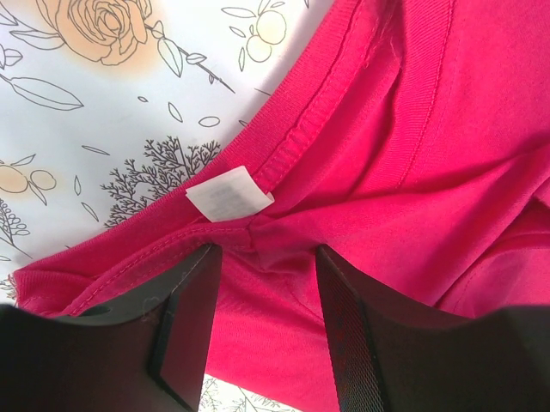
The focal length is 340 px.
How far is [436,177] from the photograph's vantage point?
145 millimetres

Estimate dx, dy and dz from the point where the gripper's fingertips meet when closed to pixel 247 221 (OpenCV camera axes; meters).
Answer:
(-0.007, -0.013, -0.011)

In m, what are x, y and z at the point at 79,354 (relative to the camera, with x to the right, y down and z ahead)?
(-0.027, 0.021, 0.047)

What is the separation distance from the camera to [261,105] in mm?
121

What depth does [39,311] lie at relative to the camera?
0.14 m

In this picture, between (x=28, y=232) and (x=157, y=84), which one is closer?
(x=157, y=84)

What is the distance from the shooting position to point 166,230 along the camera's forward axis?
0.14 m

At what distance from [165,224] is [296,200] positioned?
0.05m

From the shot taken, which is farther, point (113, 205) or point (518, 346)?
point (113, 205)

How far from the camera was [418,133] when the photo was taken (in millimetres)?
131

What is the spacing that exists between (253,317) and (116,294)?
0.212 feet

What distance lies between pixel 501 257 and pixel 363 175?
3.72 inches

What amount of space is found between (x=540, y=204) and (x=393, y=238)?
69 millimetres

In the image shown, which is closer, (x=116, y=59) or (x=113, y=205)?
(x=116, y=59)

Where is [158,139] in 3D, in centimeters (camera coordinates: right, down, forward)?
(-4.0, -2.5, 12.2)

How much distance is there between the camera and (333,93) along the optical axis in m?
0.12

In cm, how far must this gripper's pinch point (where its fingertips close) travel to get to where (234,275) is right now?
1.9

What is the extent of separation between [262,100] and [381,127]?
47 millimetres

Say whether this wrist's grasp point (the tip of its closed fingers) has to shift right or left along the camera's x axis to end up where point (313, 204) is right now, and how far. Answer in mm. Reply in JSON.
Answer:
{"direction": "right", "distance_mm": 20}

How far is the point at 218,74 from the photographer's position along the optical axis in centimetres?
11.3

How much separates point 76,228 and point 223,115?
2.99 inches

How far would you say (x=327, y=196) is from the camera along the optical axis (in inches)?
5.60

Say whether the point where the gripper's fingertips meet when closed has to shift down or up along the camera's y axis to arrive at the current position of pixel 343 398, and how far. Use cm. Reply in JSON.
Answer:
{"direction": "down", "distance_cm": 3.4}

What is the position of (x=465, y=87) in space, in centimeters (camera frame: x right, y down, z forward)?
(7.4, -4.6, 12.5)

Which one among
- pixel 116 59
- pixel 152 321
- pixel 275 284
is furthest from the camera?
pixel 275 284

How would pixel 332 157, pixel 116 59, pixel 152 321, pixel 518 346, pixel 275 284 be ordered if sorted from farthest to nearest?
pixel 275 284 > pixel 332 157 > pixel 116 59 > pixel 152 321 > pixel 518 346

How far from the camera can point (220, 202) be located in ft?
0.43
